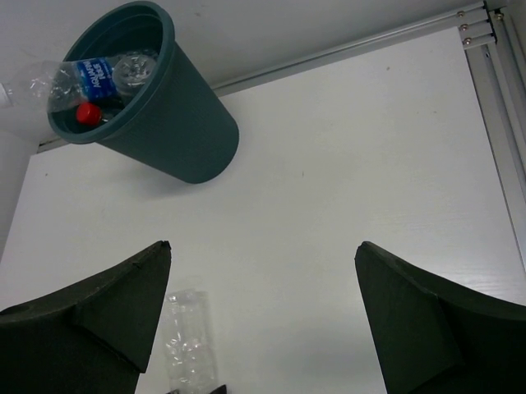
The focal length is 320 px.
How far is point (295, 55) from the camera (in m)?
0.655
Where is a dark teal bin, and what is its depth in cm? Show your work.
Pixel: (176, 127)
Edges: (132, 157), (174, 33)
Apparent size = √((174 − 132)² + (157 − 33)²) = 131 px
Physical size ≈ 18.8 cm
Distance from the camera = focal length × physical size / apparent size = 320 × 18.8 / 131 = 45.9 cm
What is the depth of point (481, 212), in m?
0.419
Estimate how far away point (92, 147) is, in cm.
82.1
